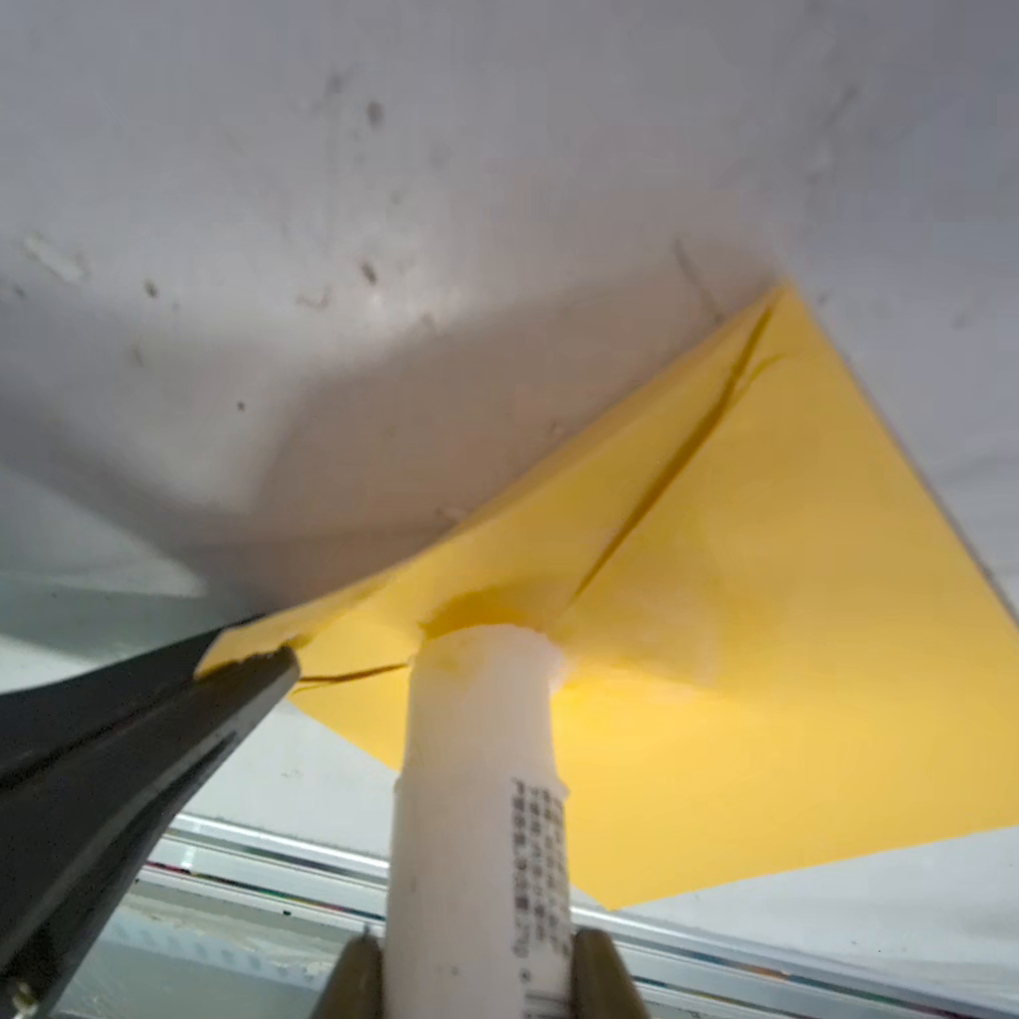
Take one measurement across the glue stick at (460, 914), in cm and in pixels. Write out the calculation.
Physical size ≈ 2.3 cm
Endpoints: (388, 914), (569, 914)
Size in pixels = 569 - 388 = 181 px
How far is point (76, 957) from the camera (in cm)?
11.4
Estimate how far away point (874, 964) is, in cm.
18.3
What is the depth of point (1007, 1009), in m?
0.204
